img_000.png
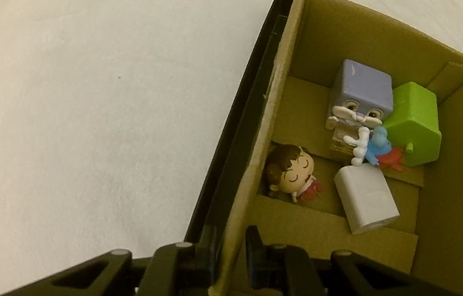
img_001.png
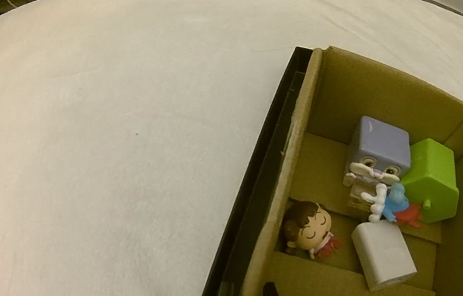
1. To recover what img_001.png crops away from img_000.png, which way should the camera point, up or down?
down
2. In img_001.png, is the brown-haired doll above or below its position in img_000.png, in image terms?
below
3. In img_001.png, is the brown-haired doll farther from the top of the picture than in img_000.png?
yes
